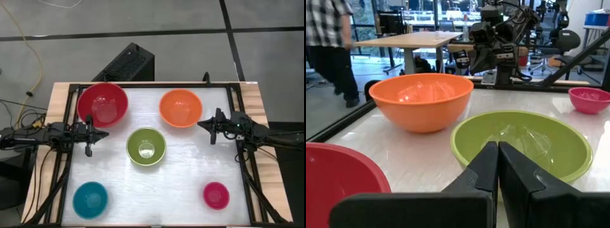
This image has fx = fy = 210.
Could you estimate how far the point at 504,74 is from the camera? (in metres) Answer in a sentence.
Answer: The point at 504,74 lies at roughly 0.689 m from the camera.
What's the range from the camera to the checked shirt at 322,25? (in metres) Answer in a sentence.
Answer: The depth of the checked shirt at 322,25 is 1.968 m.
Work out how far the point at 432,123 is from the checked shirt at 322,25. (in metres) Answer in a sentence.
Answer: The distance separating the point at 432,123 and the checked shirt at 322,25 is roughly 2.093 m.
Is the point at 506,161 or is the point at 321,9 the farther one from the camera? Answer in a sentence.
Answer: Ranking the point at 506,161 and the point at 321,9 by depth, the farther comes out as the point at 321,9.
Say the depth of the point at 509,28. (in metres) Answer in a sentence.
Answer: From the lens, the point at 509,28 is about 0.562 m away.
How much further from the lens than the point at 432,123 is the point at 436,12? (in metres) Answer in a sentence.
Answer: The offset in depth of the point at 436,12 relative to the point at 432,123 is 3.096 m.
